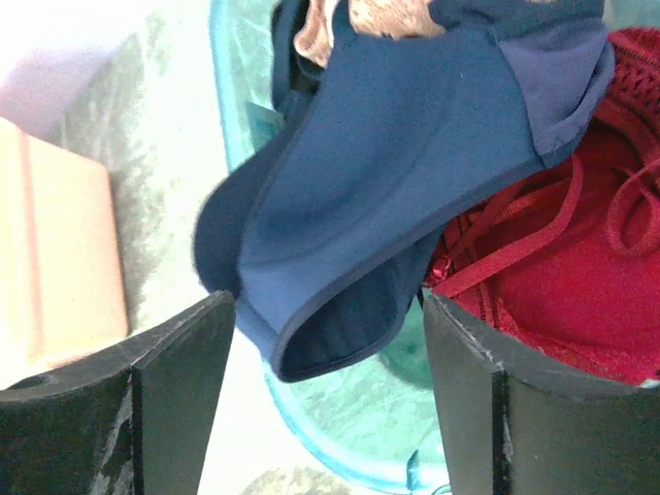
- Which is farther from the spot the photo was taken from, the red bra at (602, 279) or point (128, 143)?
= point (128, 143)
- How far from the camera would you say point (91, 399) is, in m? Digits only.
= 0.068
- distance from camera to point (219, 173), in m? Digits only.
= 0.403
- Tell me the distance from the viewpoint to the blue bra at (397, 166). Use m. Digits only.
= 0.188
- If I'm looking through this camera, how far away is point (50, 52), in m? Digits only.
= 0.472
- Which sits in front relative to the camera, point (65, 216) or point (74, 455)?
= point (74, 455)
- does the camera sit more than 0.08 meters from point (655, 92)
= Yes.
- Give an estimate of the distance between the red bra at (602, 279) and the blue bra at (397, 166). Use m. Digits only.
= 0.090
